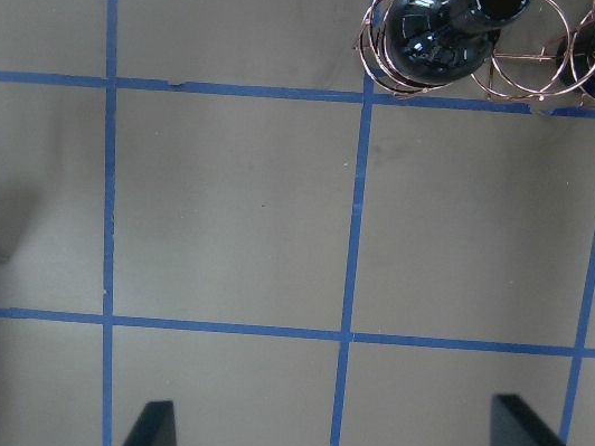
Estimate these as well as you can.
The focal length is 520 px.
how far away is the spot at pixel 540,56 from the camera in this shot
It's roughly 47.5 cm from the lens.

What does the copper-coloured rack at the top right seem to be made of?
It seems to be made of metal wire.

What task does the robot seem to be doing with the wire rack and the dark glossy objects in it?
Handling items in a rack

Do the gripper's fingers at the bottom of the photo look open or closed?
The gripper looks open, with its two fingers far apart.

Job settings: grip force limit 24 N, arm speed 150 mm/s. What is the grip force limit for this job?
The grip force limit is 24 N.

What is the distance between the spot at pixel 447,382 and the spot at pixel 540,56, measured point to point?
roughly 33.4 cm

